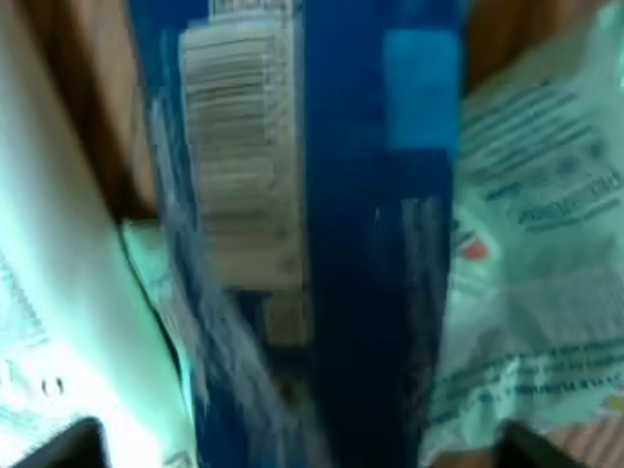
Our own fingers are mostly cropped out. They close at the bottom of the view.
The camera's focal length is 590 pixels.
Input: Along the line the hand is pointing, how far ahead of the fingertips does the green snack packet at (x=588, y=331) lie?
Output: 1.5 centimetres ahead.
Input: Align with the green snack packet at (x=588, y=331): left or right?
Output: My answer: right.
